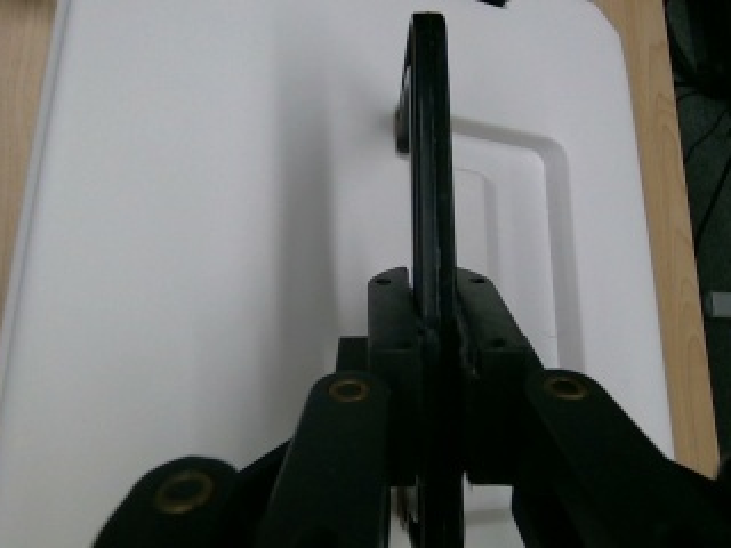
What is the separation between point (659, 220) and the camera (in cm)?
39.9

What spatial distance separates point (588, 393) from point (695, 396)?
0.405 metres

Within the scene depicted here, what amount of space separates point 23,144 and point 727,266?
5.071ft

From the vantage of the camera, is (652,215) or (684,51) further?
(684,51)

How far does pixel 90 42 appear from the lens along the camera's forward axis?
169 mm

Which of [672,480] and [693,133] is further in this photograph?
[693,133]

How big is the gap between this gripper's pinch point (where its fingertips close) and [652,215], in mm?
366

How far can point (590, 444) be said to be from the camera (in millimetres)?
59

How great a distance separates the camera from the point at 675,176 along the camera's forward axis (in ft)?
1.349

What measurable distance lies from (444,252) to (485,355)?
0.024 m

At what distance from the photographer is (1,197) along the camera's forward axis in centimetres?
26.4

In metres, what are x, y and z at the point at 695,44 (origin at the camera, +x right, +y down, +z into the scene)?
(0.919, -0.639, 1.338)

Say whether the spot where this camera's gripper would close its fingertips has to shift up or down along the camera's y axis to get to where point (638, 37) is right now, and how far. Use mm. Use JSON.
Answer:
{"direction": "up", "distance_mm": 212}

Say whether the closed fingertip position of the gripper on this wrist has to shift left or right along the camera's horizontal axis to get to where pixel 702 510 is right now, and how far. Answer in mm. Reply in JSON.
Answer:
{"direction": "right", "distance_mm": 22}

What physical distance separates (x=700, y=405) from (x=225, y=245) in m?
0.402

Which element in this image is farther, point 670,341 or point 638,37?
point 638,37

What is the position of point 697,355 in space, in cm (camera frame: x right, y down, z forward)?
(27.2, 6.6, 39.4)

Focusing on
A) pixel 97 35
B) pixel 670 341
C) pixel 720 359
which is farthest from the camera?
pixel 720 359

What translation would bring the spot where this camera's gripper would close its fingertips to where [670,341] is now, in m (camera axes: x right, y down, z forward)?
(0.231, 0.048, 0.275)

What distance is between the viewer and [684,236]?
0.406 m

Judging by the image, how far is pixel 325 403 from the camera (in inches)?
2.70

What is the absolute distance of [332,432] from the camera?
0.206ft

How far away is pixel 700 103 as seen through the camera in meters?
1.332

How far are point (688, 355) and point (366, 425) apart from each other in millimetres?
422

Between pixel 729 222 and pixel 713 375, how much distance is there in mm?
427

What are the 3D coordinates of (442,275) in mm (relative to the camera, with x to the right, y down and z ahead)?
(14, 0, 91)

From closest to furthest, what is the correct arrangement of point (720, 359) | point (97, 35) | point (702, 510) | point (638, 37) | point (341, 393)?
1. point (702, 510)
2. point (341, 393)
3. point (97, 35)
4. point (638, 37)
5. point (720, 359)
